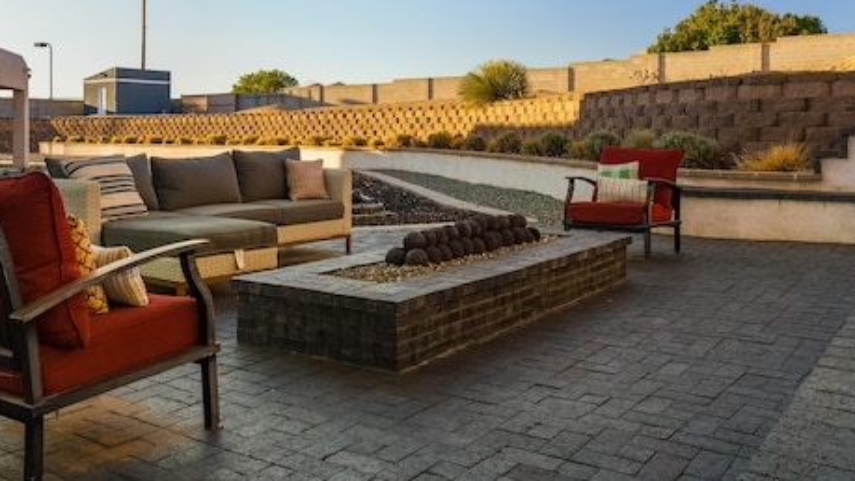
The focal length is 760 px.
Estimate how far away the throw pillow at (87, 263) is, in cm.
240.4
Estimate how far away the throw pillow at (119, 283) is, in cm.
253.3
